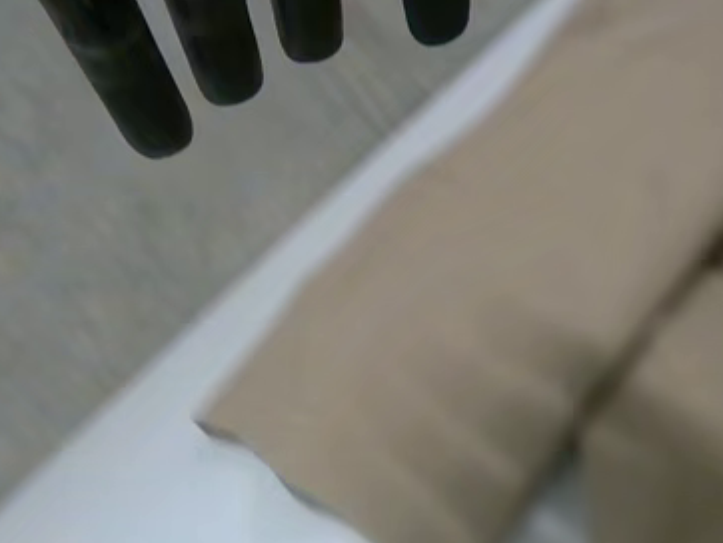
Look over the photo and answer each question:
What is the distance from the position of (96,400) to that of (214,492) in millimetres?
263

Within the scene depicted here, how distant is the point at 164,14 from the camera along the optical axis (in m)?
0.65

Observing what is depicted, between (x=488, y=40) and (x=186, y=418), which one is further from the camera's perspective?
(x=488, y=40)

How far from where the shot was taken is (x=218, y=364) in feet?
1.95

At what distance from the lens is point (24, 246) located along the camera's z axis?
653mm

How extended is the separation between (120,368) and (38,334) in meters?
0.07

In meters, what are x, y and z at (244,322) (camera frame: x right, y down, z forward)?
(-0.089, 0.040, 0.623)

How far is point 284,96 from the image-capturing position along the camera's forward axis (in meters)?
0.70

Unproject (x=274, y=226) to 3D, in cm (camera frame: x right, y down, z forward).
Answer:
(-7.6, -4.0, 71.3)

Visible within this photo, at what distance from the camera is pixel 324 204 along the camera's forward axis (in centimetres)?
71.3

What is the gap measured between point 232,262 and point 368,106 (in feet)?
0.61

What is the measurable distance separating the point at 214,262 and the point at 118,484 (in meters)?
0.22

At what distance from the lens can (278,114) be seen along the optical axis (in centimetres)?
69.8

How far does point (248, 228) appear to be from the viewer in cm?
70.6

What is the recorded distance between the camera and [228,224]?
2.300ft

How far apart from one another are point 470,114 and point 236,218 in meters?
0.22

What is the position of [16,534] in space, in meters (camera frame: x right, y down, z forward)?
(-0.254, 0.195, 0.602)

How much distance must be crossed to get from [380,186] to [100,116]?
229 mm

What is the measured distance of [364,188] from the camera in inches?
26.54
